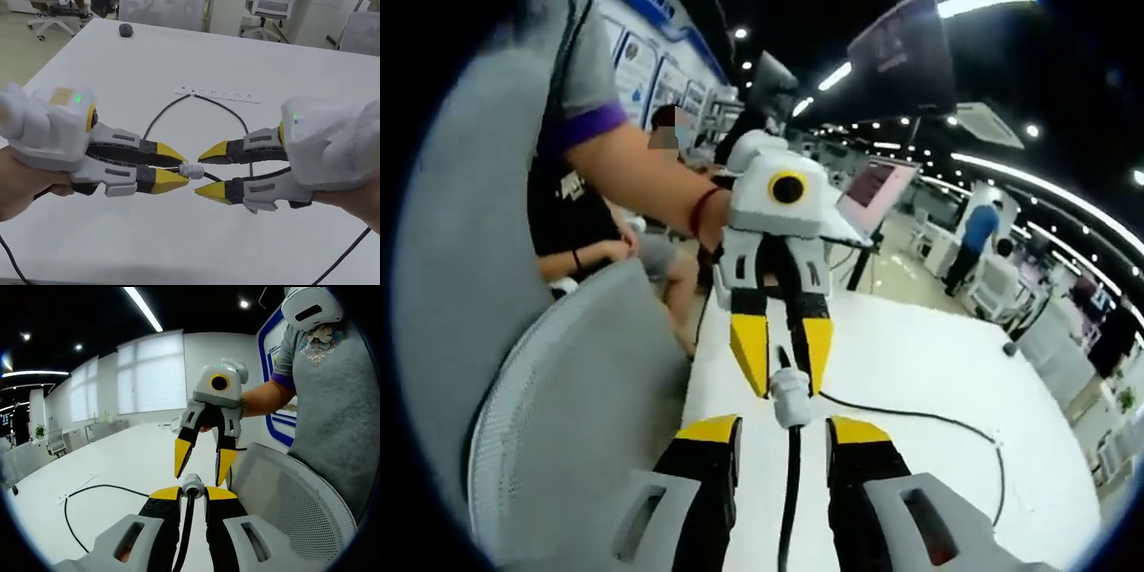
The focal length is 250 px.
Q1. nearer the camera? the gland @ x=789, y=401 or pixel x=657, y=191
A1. gland @ x=789, y=401

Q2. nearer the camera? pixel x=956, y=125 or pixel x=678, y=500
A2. pixel x=678, y=500

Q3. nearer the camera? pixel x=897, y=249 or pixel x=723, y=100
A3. pixel x=723, y=100

